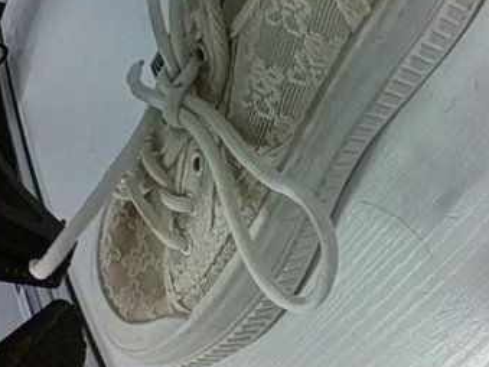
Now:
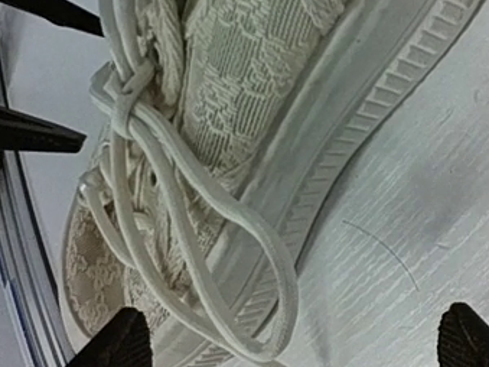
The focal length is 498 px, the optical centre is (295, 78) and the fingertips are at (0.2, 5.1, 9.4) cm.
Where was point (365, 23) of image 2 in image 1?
[386, 23]
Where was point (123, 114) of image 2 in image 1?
[174, 106]
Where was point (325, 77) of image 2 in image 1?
[352, 69]
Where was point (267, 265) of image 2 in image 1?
[303, 233]
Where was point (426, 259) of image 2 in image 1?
[438, 229]
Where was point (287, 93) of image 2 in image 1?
[322, 81]
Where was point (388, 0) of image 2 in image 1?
[405, 4]
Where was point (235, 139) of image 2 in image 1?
[279, 121]
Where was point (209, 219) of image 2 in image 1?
[252, 195]
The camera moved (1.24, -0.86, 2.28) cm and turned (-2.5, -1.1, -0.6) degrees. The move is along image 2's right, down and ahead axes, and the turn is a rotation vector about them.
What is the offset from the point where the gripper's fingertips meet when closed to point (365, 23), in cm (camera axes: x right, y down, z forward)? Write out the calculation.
Same point in image 1: (386, 23)
Lens distortion: small
With the camera's turn undone = (386, 23) rotated by (2.5, 1.1, 0.6) degrees = (397, 2)
Disparity in x = 397 - 365 = 32 px
Pixels from centre = 397 - 295 = 102 px
Depth = (focal length · move right - pixels from centre · move ahead) / disparity = (498 · 1.24 - 102 · 2.28) / 32 = (617.52 - 232.56) / 32 = 384.96 / 32 = 12.0 cm
Right of the camera = (x - centre x) · depth / focal length = (365 - 295) · 12.0 / 498 = 1.7 cm
Down from the camera = (y - centre y) · depth / focal length = (23 - 78) · 12.0 / 498 = -1.3 cm
Offset = (right, down, depth) - fingertips = (1.7, -1.3, 12.0) - (0.2, 5.1, 9.4) = (1.5, -6.4, 2.6) cm
Between the fingers? no
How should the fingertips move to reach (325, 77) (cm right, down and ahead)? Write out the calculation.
Same point in image 1: (352, 69)
Lens distortion: small
With the camera's turn undone = (352, 69) rotated by (2.5, 1.1, 0.6) degrees = (362, 48)
Disparity in x = 362 - 325 = 37 px
Pixels from centre = 362 - 295 = 67 px
Depth = (focal length · move right - pixels from centre · move ahead) / disparity = (498 · 1.24 - 67 · 2.28) / 37 = (617.52 - 152.76) / 37 = 464.76 / 37 = 12.6 cm
Right of the camera = (x - centre x) · depth / focal length = (325 - 295) · 12.6 / 498 = 0.8 cm
Down from the camera = (y - centre y) · depth / focal length = (77 - 78) · 12.6 / 498 = 0.0 cm
Offset = (right, down, depth) - fingertips = (0.8, 0.0, 12.6) - (0.2, 5.1, 9.4) = (0.6, -5.1, 3.2) cm
Between the fingers? no
